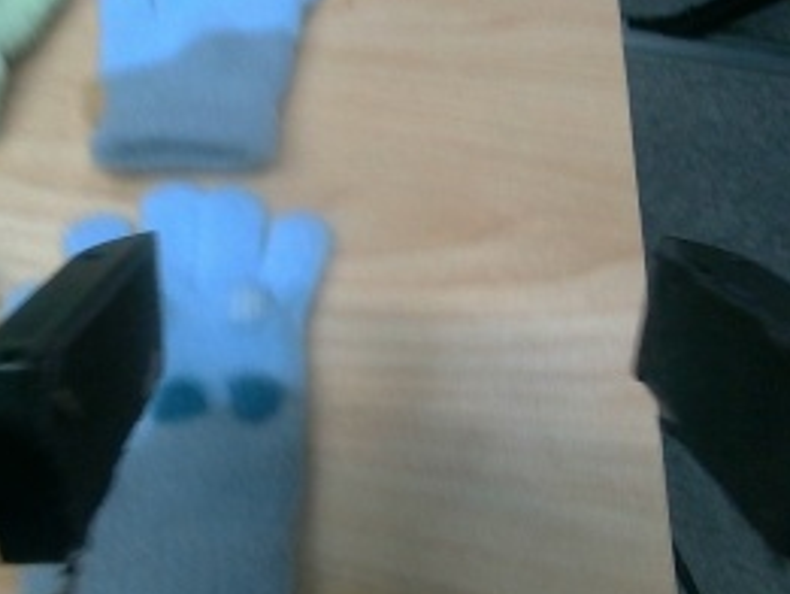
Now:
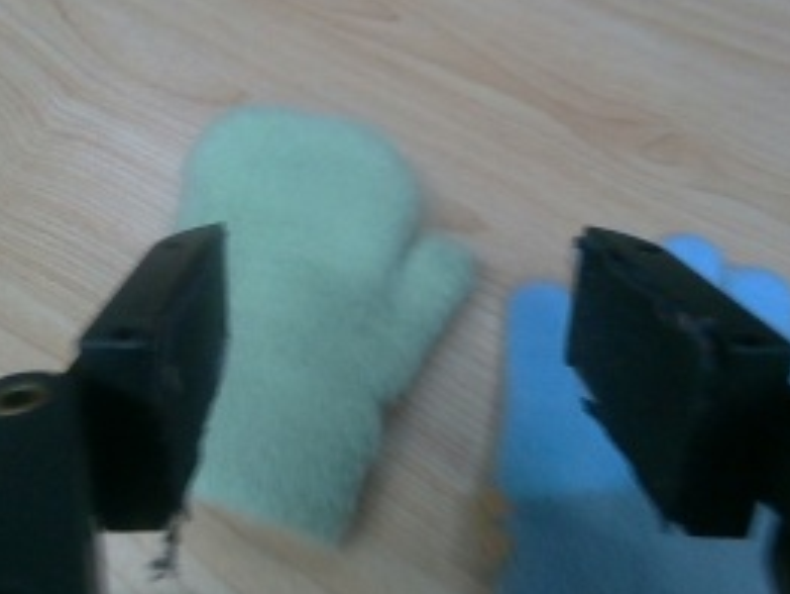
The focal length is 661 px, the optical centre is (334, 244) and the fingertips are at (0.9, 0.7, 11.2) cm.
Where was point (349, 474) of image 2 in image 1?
out of view
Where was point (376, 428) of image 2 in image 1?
[1, 68]
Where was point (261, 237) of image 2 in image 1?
out of view
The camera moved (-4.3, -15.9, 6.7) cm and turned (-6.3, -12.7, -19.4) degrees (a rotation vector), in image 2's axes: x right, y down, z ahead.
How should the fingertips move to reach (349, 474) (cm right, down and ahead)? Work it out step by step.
Same point in image 1: out of view, so can't triangulate
Estimated depth ≈ 15.6 cm
Right of the camera = (x - centre x) * depth / focal length = (349 - 334) * 15.6 / 661 = 0.4 cm
Down from the camera = (y - centre y) * depth / focal length = (474 - 244) * 15.6 / 661 = 5.4 cm
From the fingertips = (right, down, depth) - fingertips = (0.4, 5.4, 15.6) - (0.9, 0.7, 11.2) = (-0.5, 4.7, 4.4) cm
Between the fingers? no
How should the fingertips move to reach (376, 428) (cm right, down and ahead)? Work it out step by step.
Same point in image 1: (1, 68)
Lens distortion: small
Without the rotation = (1, 68) rotated by (6.3, 12.7, 19.4) degrees = (241, -71)
Parallax in y = -71 - 428 = -499 px
Pixels from centre = -71 - 244 = -315 px
Depth = (focal length * move down - pixels from centre * move ahead) / parallax = (661 * (-15.9) - (-315) * 6.7) / (-499) = (-10509.9 - (-2110.5)) / (-499) = -8399.4 / (-499) = 16.8 cm
Right of the camera = (x - centre x) * depth / focal length = (376 - 334) * 16.8 / 661 = 1.1 cm
Down from the camera = (y - centre y) * depth / focal length = (428 - 244) * 16.8 / 661 = 4.7 cm
From the fingertips = (right, down, depth) - fingertips = (1.1, 4.7, 16.8) - (0.9, 0.7, 11.2) = (0.2, 4.0, 5.6) cm
Between the fingers? no
